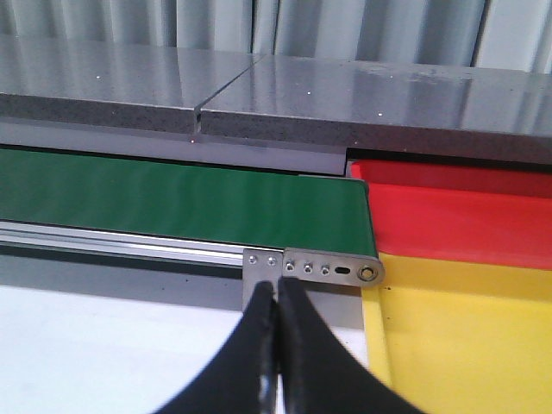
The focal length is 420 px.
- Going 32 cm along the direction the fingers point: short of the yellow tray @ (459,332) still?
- No.
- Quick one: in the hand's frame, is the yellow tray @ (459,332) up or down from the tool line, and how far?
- Down by 16.1 cm.
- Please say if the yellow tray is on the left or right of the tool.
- Right.
